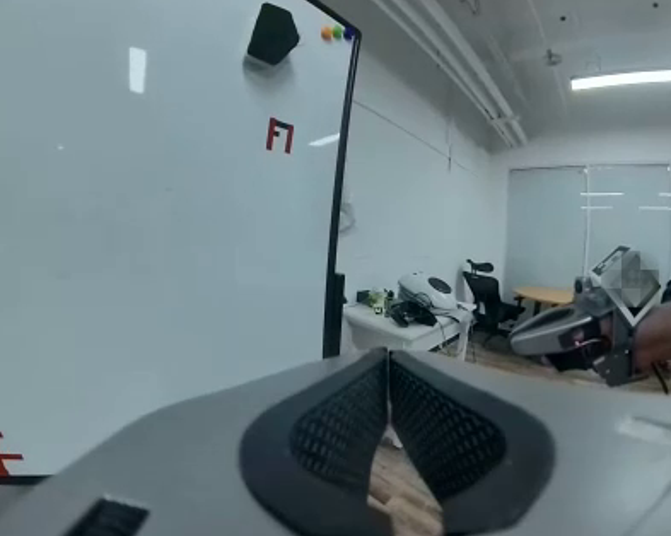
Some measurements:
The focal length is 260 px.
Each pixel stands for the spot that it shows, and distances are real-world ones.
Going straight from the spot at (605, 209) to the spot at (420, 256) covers 2.472 m.
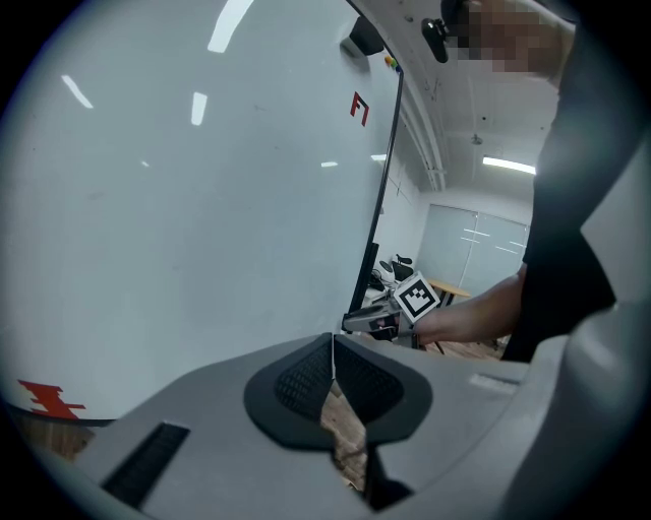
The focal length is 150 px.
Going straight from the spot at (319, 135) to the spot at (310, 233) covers 0.145 m.
